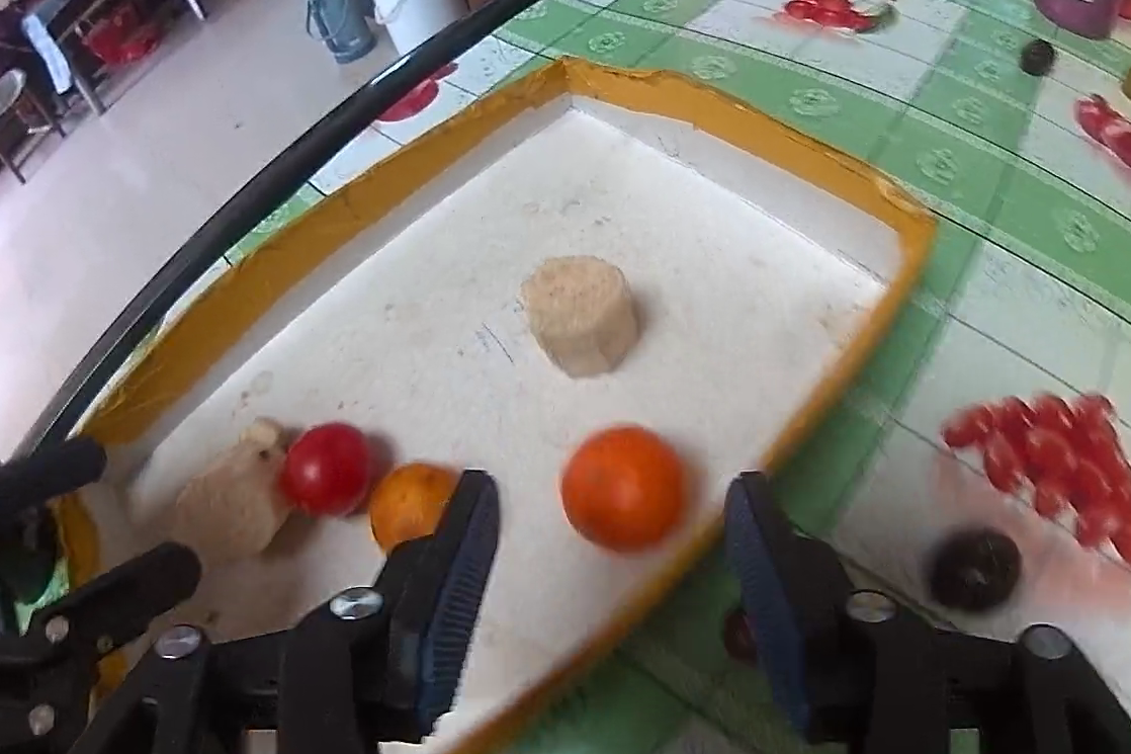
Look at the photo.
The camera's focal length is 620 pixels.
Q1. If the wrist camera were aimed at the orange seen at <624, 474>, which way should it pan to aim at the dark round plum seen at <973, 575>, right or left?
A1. right

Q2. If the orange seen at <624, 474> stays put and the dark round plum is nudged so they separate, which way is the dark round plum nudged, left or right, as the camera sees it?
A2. right

